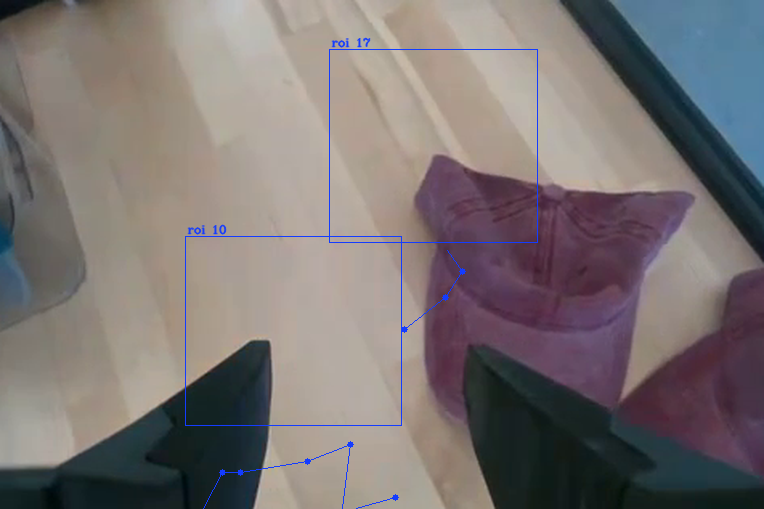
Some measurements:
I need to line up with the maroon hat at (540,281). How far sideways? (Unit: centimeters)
That's 14.0 centimetres to the right.
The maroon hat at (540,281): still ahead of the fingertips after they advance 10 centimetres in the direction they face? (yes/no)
yes
